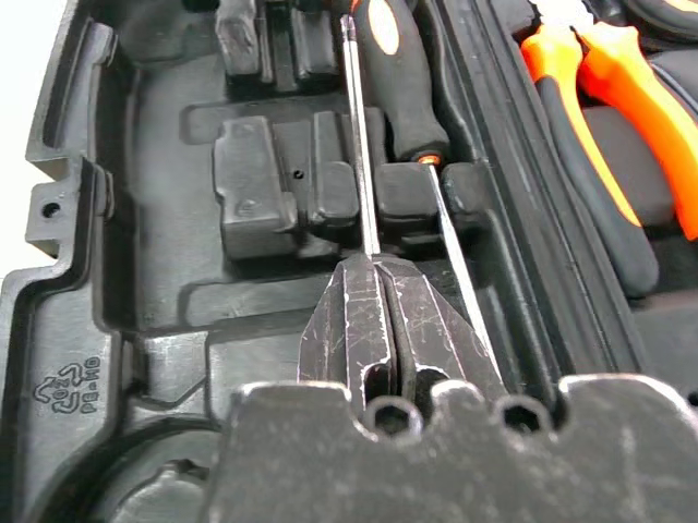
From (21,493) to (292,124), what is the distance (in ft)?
0.413

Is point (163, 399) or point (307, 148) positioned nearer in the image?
point (163, 399)

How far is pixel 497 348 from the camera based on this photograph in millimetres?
120

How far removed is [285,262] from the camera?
0.130m

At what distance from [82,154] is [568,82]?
0.158 meters

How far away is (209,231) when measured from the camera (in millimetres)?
143

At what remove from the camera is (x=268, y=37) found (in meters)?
0.170

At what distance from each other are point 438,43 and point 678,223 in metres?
0.101

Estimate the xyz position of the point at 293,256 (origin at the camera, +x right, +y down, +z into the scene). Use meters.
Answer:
(-0.015, -0.001, 0.129)

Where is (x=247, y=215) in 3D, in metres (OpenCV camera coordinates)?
(-0.028, -0.013, 0.125)

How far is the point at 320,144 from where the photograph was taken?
141 millimetres

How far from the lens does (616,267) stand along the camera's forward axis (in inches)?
4.78

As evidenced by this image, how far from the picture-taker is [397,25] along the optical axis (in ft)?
0.513

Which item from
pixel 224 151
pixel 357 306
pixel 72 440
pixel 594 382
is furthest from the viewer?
pixel 224 151

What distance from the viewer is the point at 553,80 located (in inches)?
5.76

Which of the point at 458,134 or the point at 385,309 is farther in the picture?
the point at 458,134

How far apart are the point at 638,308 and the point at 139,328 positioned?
141 millimetres

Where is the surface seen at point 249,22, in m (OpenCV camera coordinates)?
(-0.036, -0.088, 0.160)

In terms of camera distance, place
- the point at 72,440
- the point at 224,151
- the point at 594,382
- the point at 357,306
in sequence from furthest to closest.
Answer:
the point at 224,151 > the point at 72,440 > the point at 357,306 > the point at 594,382

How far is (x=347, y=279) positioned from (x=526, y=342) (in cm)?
6.1

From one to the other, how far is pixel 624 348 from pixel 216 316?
112 mm

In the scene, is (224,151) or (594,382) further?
(224,151)

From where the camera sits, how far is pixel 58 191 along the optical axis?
12.2 centimetres
